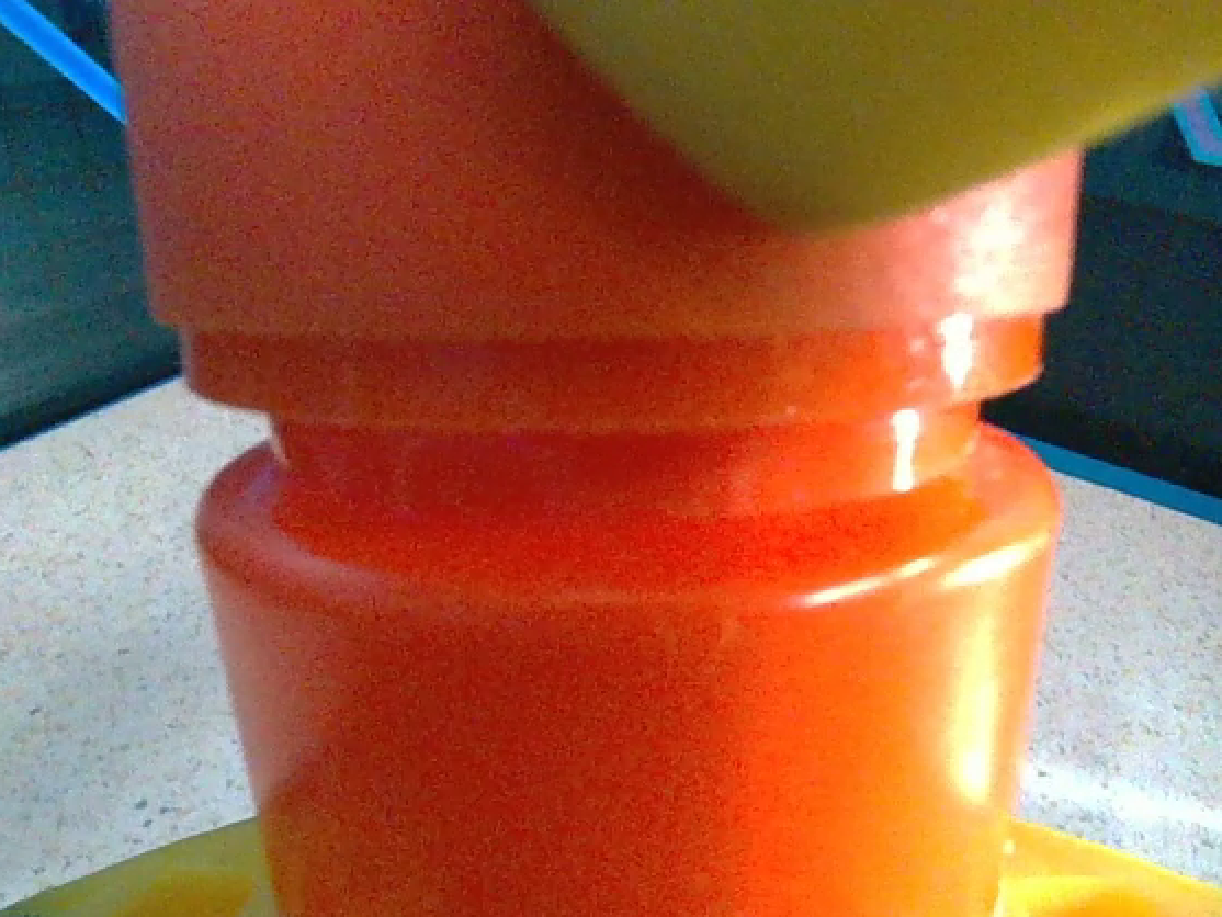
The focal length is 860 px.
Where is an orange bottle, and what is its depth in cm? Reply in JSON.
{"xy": [626, 558], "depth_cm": 4.3}
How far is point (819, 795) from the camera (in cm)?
4.6
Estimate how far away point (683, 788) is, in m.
0.044
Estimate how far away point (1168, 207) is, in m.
0.535
